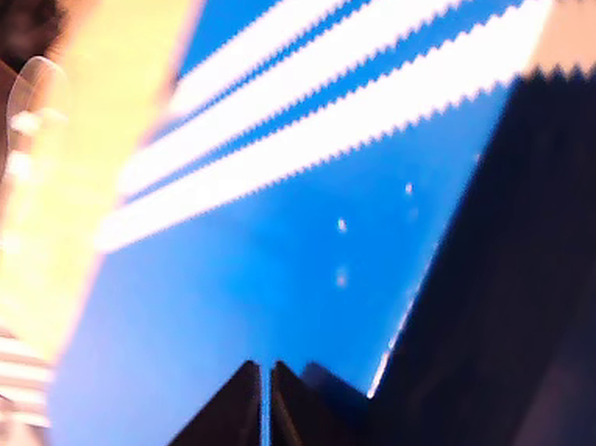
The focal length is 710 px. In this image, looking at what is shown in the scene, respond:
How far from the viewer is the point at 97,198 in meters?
0.610

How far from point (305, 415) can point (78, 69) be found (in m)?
0.724

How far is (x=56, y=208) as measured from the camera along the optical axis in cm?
68.8

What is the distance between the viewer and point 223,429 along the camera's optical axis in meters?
0.100

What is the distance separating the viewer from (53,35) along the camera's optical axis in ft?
2.768

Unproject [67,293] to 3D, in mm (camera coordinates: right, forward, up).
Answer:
(-199, 604, -62)

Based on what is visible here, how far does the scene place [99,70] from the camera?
0.702 m

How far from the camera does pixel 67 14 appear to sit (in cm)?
84.0

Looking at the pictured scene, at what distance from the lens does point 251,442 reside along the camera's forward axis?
0.104 metres

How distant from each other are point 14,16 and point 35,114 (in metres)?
0.119

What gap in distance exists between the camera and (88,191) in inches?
25.04

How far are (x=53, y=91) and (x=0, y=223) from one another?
171 mm

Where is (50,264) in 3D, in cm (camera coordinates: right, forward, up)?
(-23.3, 65.5, -3.9)

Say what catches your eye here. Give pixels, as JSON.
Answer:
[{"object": "lid", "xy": [368, 134]}]
